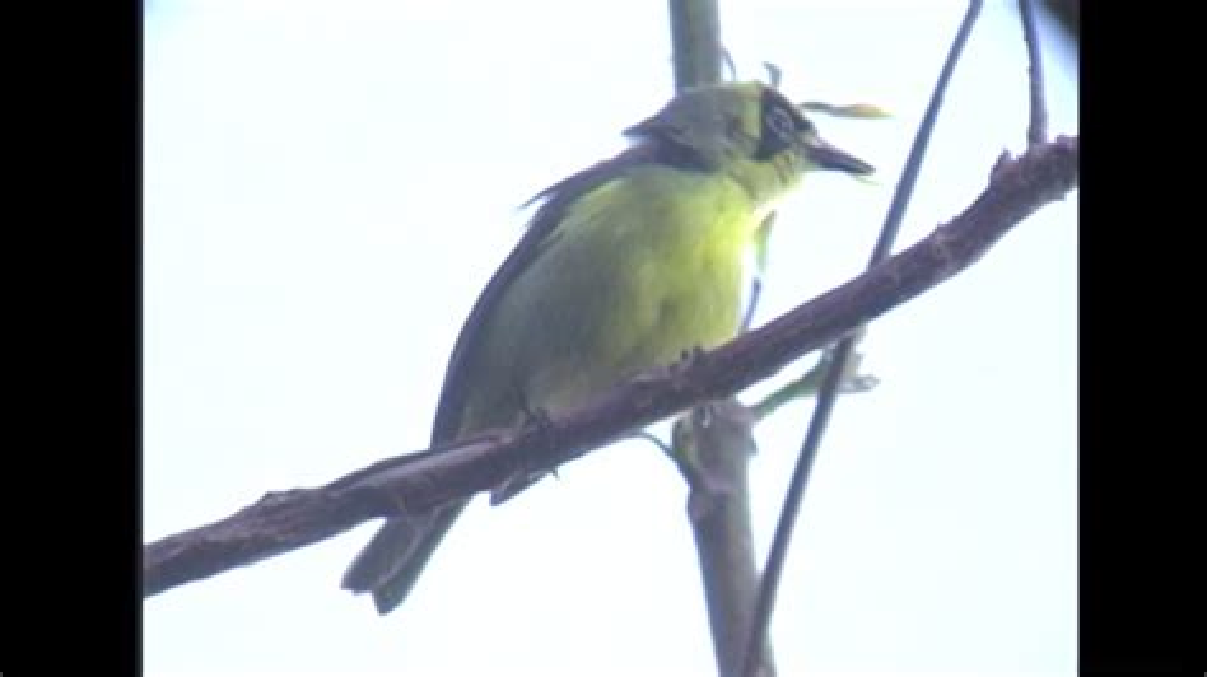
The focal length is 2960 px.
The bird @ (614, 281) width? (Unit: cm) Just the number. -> 3.9
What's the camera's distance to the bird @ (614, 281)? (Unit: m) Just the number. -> 0.519
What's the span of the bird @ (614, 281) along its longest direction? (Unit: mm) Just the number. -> 118
